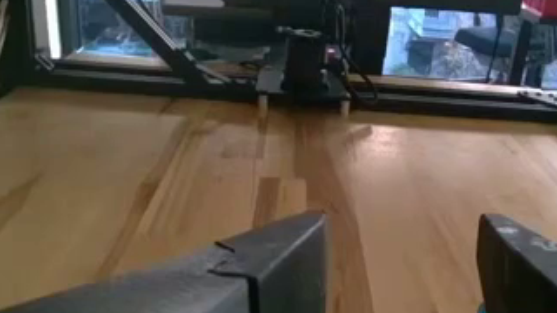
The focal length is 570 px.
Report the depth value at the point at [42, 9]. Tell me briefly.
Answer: The camera sees the point at [42, 9] at a depth of 750 mm.
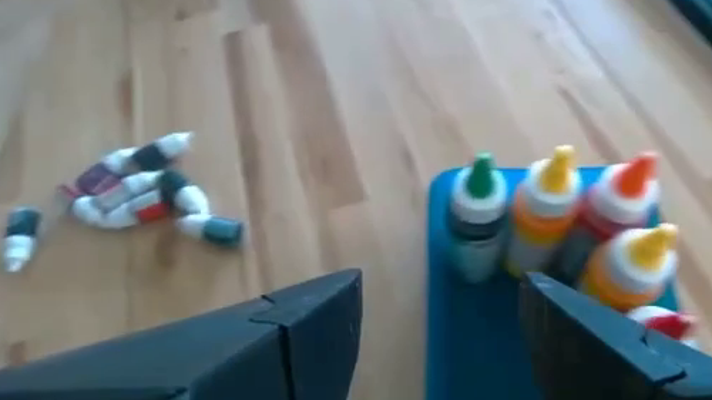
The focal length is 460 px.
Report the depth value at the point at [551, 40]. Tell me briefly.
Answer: The camera sees the point at [551, 40] at a depth of 406 mm.
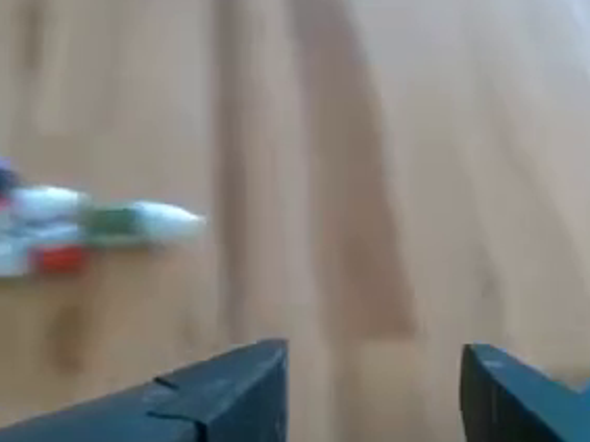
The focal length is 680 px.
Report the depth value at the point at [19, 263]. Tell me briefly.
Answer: The camera sees the point at [19, 263] at a depth of 294 mm.
